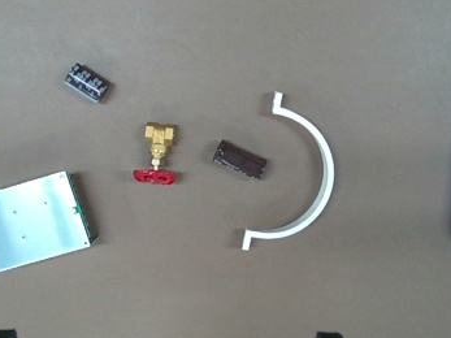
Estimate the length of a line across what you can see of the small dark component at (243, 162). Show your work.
Physical size ≈ 6.3 cm
Opposite edges: (216, 149), (263, 172)
Size in the image = √((263 - 216)² + (172 - 149)²) = 52 px
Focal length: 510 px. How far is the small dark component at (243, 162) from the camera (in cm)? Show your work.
Depth = focal length × physical size / size in the image = 510 × 6.3 / 52 = 61.8 cm
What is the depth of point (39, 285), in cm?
67.0
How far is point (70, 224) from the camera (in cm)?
61.7
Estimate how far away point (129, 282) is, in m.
0.665
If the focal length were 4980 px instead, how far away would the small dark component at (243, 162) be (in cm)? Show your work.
Depth = focal length × physical size / size in the image = 4980 × 6.3 / 52 = 603.3 cm
